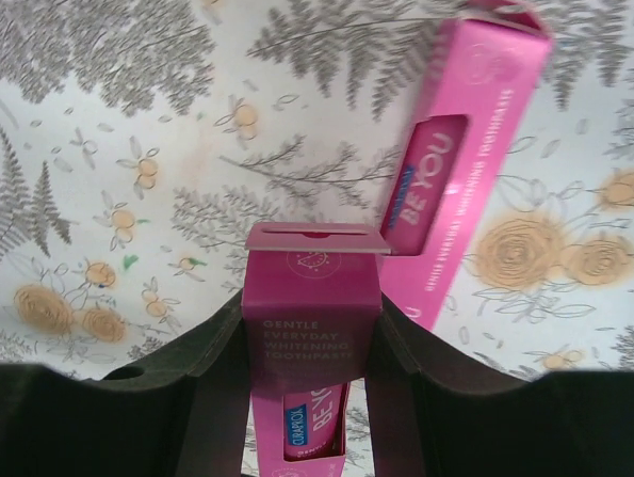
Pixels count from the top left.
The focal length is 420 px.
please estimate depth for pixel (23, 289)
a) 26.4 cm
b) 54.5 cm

a) 26.4 cm

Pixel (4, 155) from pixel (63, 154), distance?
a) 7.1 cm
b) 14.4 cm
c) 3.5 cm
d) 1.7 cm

c) 3.5 cm

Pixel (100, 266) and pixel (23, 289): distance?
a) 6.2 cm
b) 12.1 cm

a) 6.2 cm

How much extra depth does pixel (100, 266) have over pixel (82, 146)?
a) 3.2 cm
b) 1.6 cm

a) 3.2 cm

